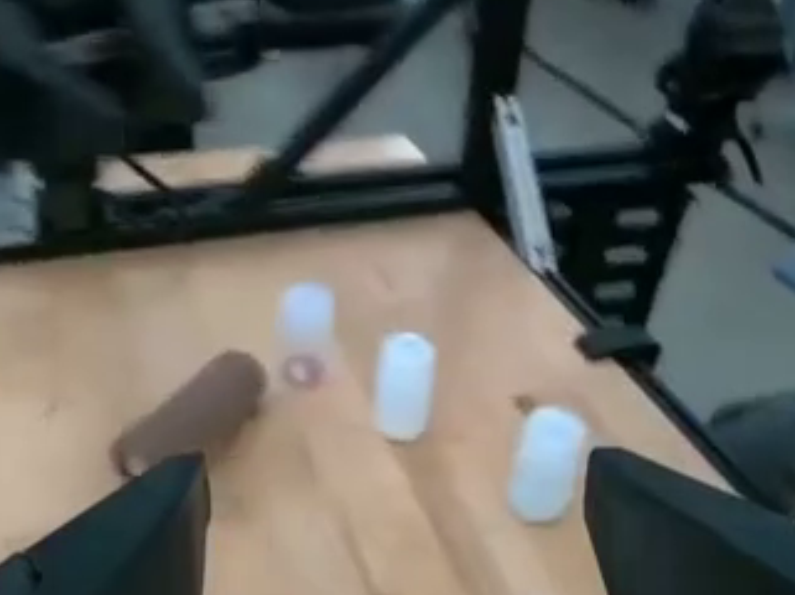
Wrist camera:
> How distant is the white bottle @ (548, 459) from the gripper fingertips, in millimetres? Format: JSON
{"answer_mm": 334}
